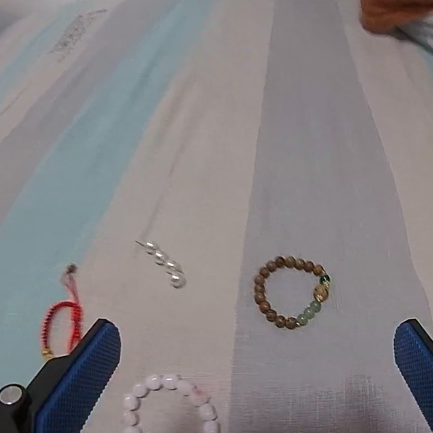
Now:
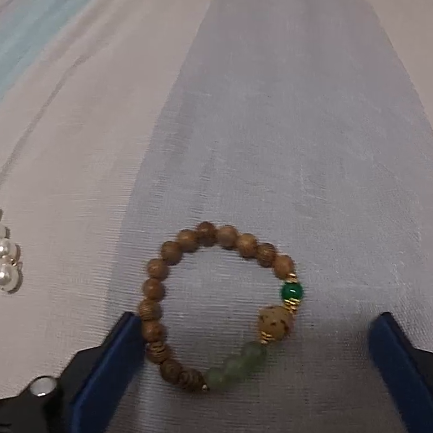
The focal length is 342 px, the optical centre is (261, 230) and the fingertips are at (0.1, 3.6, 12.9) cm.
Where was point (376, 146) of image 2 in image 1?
[369, 217]
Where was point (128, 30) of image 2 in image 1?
[209, 128]
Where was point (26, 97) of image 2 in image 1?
[148, 171]
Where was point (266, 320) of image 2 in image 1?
[317, 291]
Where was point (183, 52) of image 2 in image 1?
[253, 151]
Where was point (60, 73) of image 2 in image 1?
[169, 157]
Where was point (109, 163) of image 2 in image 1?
[226, 224]
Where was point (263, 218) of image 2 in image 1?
[312, 251]
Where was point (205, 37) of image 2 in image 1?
[265, 140]
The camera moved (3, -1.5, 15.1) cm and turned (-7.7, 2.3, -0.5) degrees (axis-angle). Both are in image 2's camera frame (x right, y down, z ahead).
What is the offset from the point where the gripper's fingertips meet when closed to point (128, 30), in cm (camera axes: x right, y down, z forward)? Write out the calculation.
In image 1: (209, 128)
Lens distortion: too large to triangulate
Depth by eye ≈ 22.7 cm
Right of the camera ≈ -10.8 cm
Down from the camera ≈ -16.2 cm
From the fingertips = (right, down, depth) - fingertips = (-10.8, -16.2, 22.7) - (0.1, 3.6, 12.9) = (-10.9, -19.8, 9.8) cm
Between the fingers? no
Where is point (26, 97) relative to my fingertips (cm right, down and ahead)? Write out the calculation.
In image 1: (148, 171)
Lens distortion: too large to triangulate
Depth by eye ≈ 18.8 cm
Right of the camera ≈ -16.8 cm
Down from the camera ≈ -9.6 cm
From the fingertips = (right, down, depth) - fingertips = (-16.8, -9.6, 18.8) - (0.1, 3.6, 12.9) = (-16.9, -13.2, 5.9) cm
Between the fingers? no
